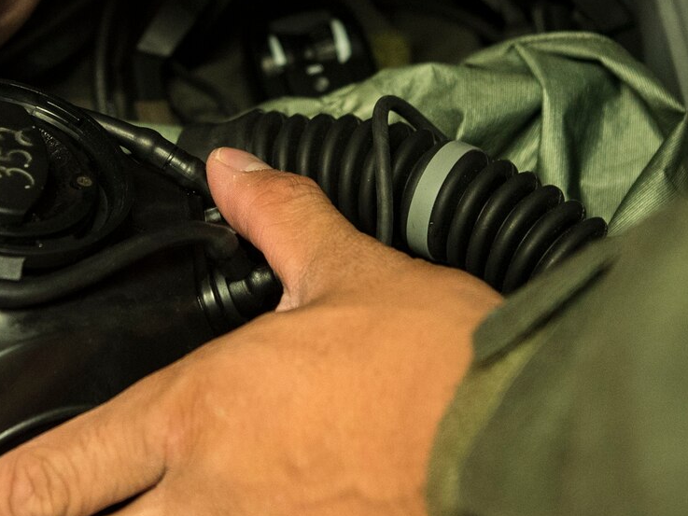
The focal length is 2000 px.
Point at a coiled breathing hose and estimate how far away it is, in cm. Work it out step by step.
Location: (416, 189)
Edge pixels: (189, 126), (592, 242)
Apparent span = √((592 - 189)² + (242 - 126)²) = 419 px
Actual span ≈ 11.2 cm
Depth = focal length · actual span / apparent span = 2000 · 11.2 / 419 = 53.5 cm
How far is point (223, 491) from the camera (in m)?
0.47
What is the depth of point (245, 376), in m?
0.47
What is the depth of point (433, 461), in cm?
43.8
